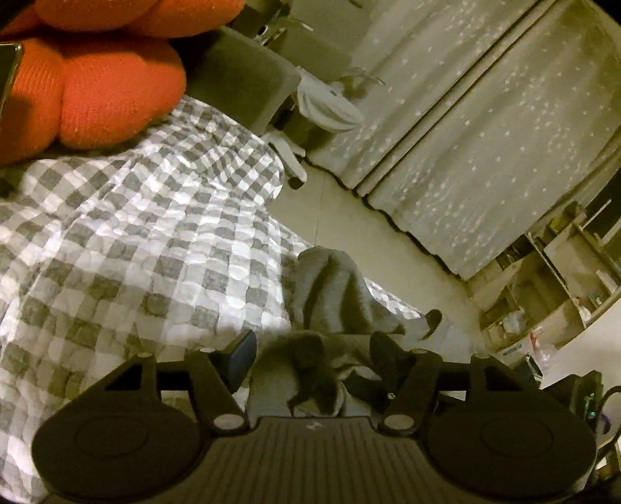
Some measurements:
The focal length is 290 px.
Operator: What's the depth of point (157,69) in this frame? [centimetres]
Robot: 21.4 centimetres
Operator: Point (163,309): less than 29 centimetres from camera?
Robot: yes
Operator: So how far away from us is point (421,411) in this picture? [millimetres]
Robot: 61 millimetres
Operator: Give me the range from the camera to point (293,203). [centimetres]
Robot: 125.3 centimetres
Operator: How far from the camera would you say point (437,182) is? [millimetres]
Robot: 1668 millimetres
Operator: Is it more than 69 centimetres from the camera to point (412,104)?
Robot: yes
